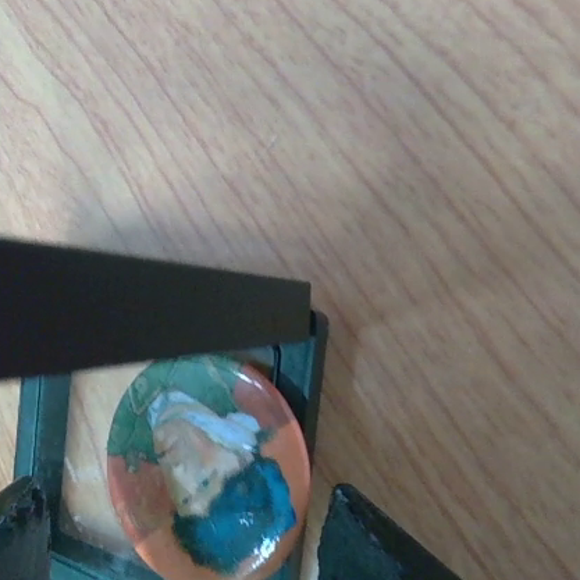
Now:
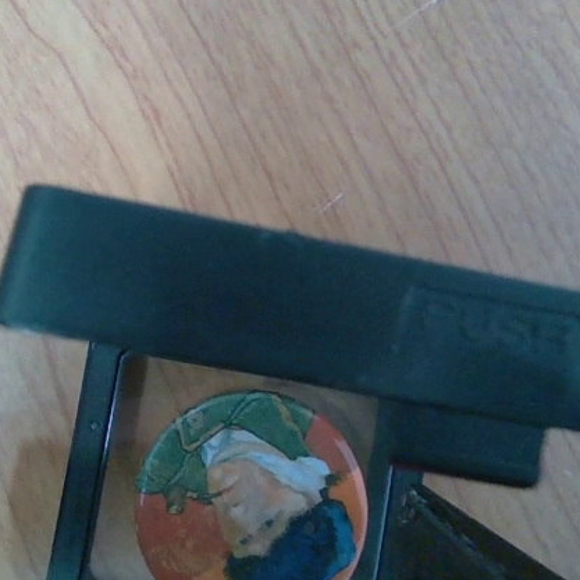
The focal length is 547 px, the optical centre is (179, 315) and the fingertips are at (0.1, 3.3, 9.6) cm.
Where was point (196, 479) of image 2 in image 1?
[145, 441]
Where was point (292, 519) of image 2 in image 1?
[226, 479]
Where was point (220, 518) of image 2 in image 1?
[165, 477]
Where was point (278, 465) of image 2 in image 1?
[210, 423]
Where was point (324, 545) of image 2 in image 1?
[260, 508]
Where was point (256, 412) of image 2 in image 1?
[188, 372]
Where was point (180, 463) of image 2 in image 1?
[132, 426]
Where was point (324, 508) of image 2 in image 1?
[257, 467]
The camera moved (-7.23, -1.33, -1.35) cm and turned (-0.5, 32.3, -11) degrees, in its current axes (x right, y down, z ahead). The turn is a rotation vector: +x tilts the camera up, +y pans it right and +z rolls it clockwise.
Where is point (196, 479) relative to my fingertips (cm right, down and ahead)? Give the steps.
In image 1: (145, 441)
Lens distortion: small
Corrected for the turn = (145, 441) rotated by (0.5, -32.3, 11) degrees = (-246, 420)
Shift in x = -246 − 196 = -442 px
Pixels from centre = -246 − 179 = -425 px
Depth = (focal length × move right − pixels from centre × move ahead) ÷ shift = (547 × (-7.23) − (-425) × (-1.35)) ÷ (-442) = (-3954.81 − 573.75) ÷ (-442) = -4528.56 ÷ (-442) = 10.2 cm
Right of the camera = (x − centre x) × depth ÷ focal length = (196 − 179) × 10.2 ÷ 547 = 0.3 cm
Down from the camera = (y − centre y) × depth ÷ focal length = (479 − 315) × 10.2 ÷ 547 = 3.1 cm
From the fingertips = (right, down, depth) − fingertips = (0.3, 3.1, 10.2) − (0.1, 3.3, 9.6) = (0.2, -0.2, 0.6) cm
Would closing now pinch that exact spot? maybe
